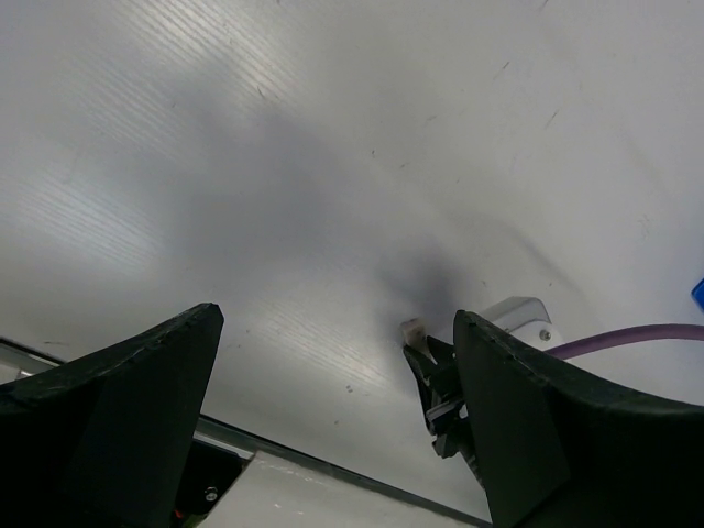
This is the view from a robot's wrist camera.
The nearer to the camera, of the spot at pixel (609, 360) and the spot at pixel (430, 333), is the spot at pixel (430, 333).
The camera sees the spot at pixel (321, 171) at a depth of 31.8 centimetres.
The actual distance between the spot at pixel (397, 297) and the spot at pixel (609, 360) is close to 30.0 centimetres.
